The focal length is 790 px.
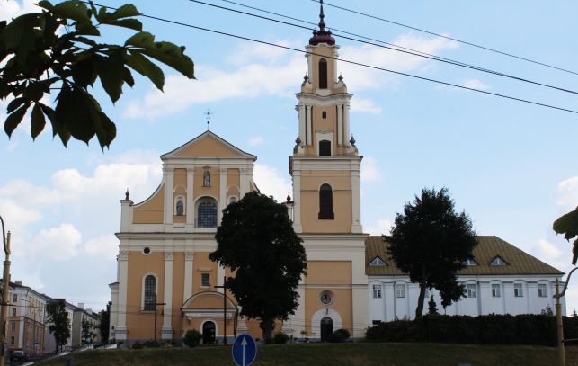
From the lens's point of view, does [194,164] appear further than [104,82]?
Yes

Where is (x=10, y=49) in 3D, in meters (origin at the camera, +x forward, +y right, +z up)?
(3.21, -1.13, 0.54)

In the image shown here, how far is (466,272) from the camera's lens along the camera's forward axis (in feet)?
249

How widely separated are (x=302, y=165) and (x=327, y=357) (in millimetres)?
21232

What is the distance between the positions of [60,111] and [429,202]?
56.4 meters

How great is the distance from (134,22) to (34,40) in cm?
42

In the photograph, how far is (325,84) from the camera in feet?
211

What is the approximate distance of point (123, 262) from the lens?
195 feet

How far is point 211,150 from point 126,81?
58.9m

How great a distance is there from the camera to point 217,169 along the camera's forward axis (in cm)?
6177

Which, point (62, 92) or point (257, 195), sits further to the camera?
point (257, 195)

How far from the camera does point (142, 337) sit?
5768 cm

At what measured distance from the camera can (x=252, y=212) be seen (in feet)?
161

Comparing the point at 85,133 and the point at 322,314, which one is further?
the point at 322,314

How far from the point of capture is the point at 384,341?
5167cm

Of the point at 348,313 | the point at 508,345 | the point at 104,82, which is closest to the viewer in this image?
the point at 104,82

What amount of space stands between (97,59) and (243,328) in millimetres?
56181

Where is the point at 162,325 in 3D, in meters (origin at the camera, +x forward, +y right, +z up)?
(57.97, -9.27, -10.39)

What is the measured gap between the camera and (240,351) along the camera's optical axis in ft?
49.7

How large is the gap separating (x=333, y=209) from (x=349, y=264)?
444 centimetres

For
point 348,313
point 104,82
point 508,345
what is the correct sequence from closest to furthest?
point 104,82
point 508,345
point 348,313

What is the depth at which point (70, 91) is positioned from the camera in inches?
134

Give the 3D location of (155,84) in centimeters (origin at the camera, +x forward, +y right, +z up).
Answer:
(349, -59, 44)
